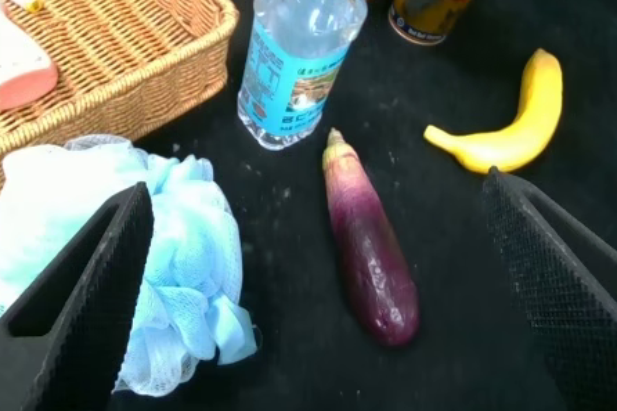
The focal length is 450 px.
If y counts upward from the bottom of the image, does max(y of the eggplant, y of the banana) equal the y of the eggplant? No.
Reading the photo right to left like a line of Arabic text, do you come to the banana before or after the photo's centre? Before.
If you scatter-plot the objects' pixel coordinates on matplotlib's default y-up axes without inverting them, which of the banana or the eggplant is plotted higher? The eggplant.
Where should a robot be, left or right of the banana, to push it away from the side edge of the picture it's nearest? Right.
